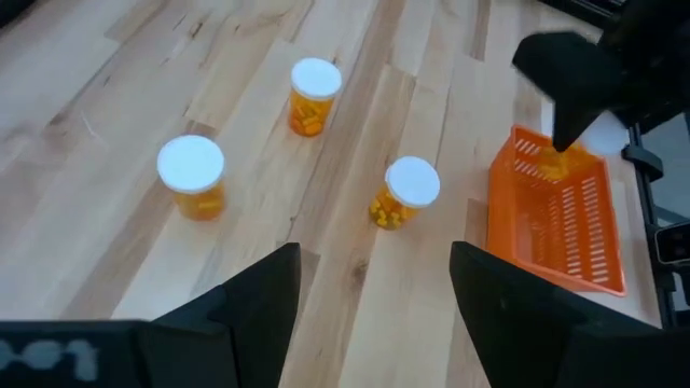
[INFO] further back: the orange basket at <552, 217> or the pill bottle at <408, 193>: The orange basket.
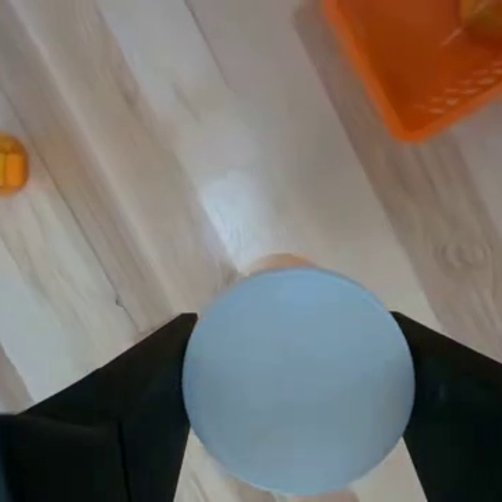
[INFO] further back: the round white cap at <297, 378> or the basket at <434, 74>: The basket.
